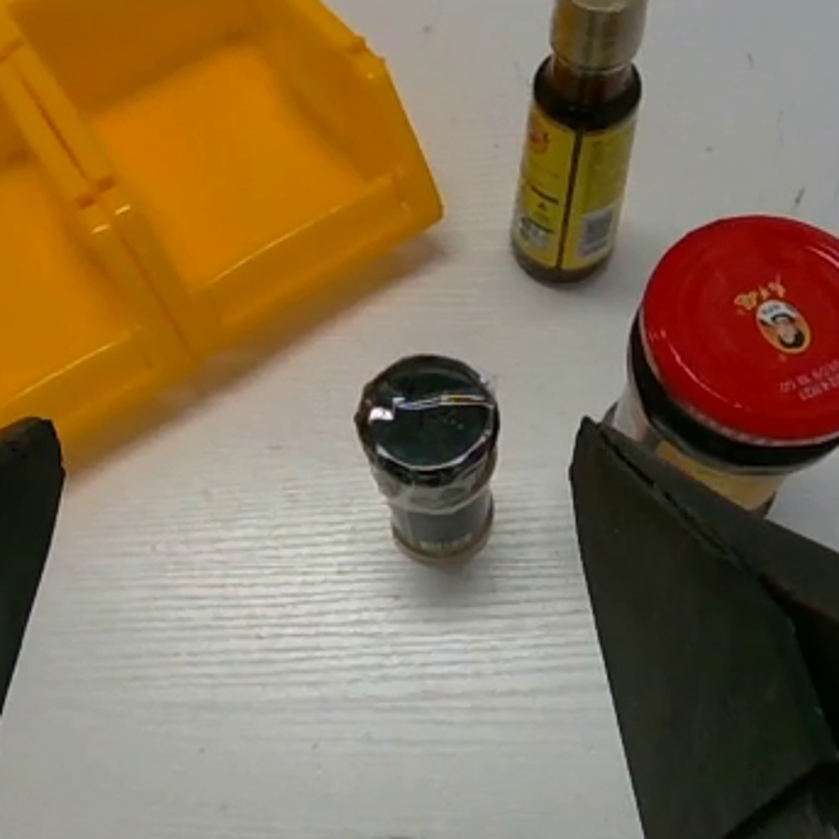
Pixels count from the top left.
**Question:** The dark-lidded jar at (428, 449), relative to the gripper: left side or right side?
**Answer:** right

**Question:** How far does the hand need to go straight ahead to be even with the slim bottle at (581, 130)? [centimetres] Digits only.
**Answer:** 17.8

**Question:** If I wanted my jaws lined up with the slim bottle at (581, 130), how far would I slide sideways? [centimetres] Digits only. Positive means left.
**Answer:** -8.2

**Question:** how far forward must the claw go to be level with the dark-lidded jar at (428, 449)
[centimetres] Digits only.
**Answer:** 6.7

